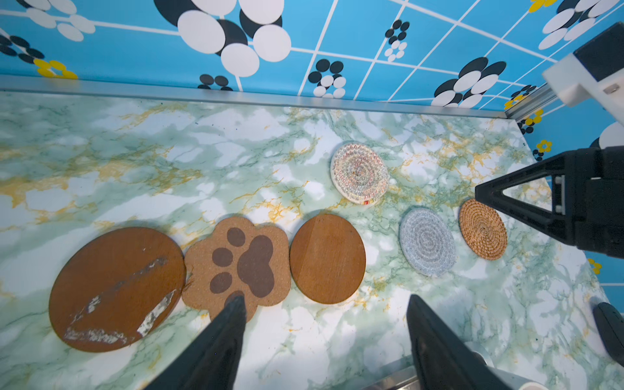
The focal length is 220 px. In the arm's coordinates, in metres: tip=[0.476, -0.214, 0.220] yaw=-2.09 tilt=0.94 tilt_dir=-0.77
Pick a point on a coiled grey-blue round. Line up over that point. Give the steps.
Coiled grey-blue round: pixel (427, 240)
Going straight down, the gripper lands at: (270, 297)
Error right in the image: about 0.247 m
Error up in the image: about 0.077 m
Image right, in the arm's axes = (cos(yaw), sin(yaw)) = (cos(-2.09), sin(-2.09)) = (-0.496, -0.868)
Image up, in the arm's axes = (-sin(yaw), cos(yaw)) = (0.868, -0.496)
Move = error right * image right + error up * image up = 0.247 * (-0.496, -0.868) + 0.077 * (0.868, -0.496) = (-0.056, -0.253) m
Target = tip + move = (0.476, -0.214) + (-0.056, -0.253) = (0.420, -0.467) m
Distance to move = sqrt((-0.056)^2 + (-0.253)^2) = 0.259 m
Lined up before the move (within 0.02 m)? 0.259 >= 0.02, so no
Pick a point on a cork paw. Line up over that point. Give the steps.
Cork paw: pixel (240, 266)
Going straight down, the gripper lands at: (270, 297)
Error right in the image: about -0.039 m
Error up in the image: about 0.033 m
Image right, in the arm's axes = (cos(yaw), sin(yaw)) = (cos(-2.09), sin(-2.09)) = (-0.496, -0.868)
Image up, in the arm's axes = (-sin(yaw), cos(yaw)) = (0.868, -0.496)
Move = error right * image right + error up * image up = -0.039 * (-0.496, -0.868) + 0.033 * (0.868, -0.496) = (0.048, 0.017) m
Target = tip + move = (0.476, -0.214) + (0.048, 0.017) = (0.524, -0.197) m
Distance to move = sqrt(0.048^2 + 0.017^2) = 0.051 m
Lined up before the move (within 0.02 m)? 0.051 >= 0.02, so no
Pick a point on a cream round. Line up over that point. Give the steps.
Cream round: pixel (360, 175)
Going straight down, the gripper lands at: (270, 297)
Error right in the image: about 0.132 m
Error up in the image: about 0.174 m
Image right, in the arm's axes = (cos(yaw), sin(yaw)) = (cos(-2.09), sin(-2.09)) = (-0.496, -0.868)
Image up, in the arm's axes = (-sin(yaw), cos(yaw)) = (0.868, -0.496)
Move = error right * image right + error up * image up = 0.132 * (-0.496, -0.868) + 0.174 * (0.868, -0.496) = (0.086, -0.201) m
Target = tip + move = (0.476, -0.214) + (0.086, -0.201) = (0.562, -0.415) m
Distance to move = sqrt(0.086^2 + (-0.201)^2) = 0.219 m
Lined up before the move (within 0.02 m)? 0.219 >= 0.02, so no
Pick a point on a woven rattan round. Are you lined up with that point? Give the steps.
Woven rattan round: pixel (482, 229)
Going straight down, the gripper lands at: (270, 297)
Error right in the image: about 0.381 m
Error up in the image: about 0.104 m
Image right, in the arm's axes = (cos(yaw), sin(yaw)) = (cos(-2.09), sin(-2.09)) = (-0.496, -0.868)
Image up, in the arm's axes = (-sin(yaw), cos(yaw)) = (0.868, -0.496)
Move = error right * image right + error up * image up = 0.381 * (-0.496, -0.868) + 0.104 * (0.868, -0.496) = (-0.099, -0.382) m
Target = tip + move = (0.476, -0.214) + (-0.099, -0.382) = (0.377, -0.596) m
Distance to move = sqrt((-0.099)^2 + (-0.382)^2) = 0.395 m
Lined up (within 0.02 m)? 0.395 >= 0.02, so no
